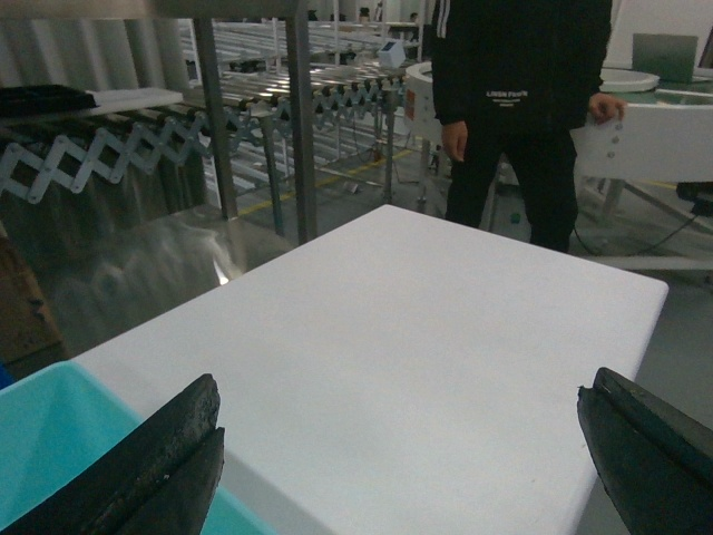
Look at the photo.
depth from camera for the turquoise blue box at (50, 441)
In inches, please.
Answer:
13.2 in
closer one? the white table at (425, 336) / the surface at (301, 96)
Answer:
the white table at (425, 336)
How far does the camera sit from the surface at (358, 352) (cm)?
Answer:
50.9 cm
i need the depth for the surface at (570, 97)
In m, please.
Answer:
1.328 m
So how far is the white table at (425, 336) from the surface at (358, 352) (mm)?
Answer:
85 mm
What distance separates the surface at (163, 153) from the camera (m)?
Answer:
1.436 m
